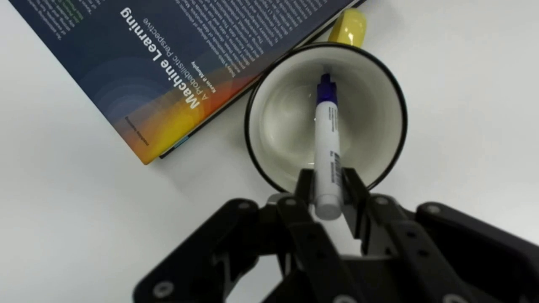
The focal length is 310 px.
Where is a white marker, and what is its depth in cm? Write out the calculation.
Pixel: (327, 134)
Edge pixels: (314, 146), (340, 146)
Apparent span = 340 - 314 = 26 px
Actual span ≈ 1.4 cm
Depth = focal length · actual span / apparent span = 310 · 1.4 / 26 = 16.7 cm
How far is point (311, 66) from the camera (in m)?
0.20
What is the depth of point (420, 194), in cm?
27.6
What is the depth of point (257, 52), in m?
0.21
